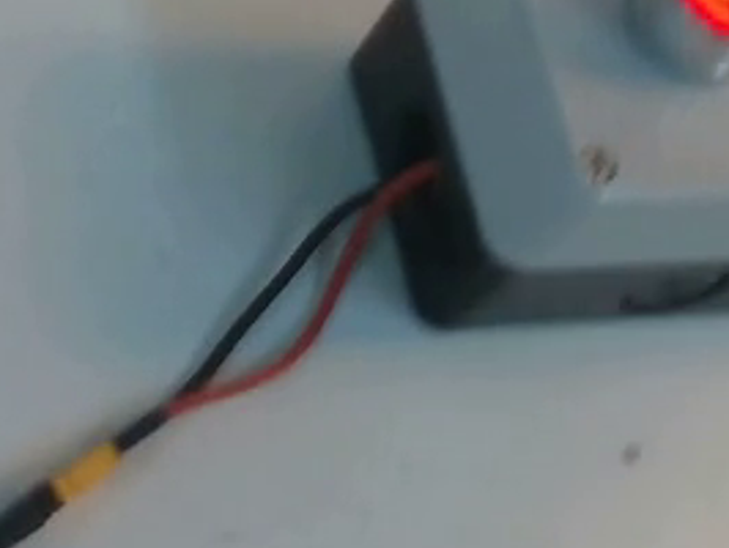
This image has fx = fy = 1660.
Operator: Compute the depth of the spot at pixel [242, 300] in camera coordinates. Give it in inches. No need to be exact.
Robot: 14 in
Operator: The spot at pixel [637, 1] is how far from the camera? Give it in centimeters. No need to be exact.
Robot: 33 cm
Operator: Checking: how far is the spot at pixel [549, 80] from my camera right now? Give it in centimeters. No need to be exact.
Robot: 32 cm
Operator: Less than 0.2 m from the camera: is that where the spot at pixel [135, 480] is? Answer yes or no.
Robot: No
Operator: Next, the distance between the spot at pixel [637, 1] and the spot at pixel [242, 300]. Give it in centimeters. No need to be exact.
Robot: 10 cm
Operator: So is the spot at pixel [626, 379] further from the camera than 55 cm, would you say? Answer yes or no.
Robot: No
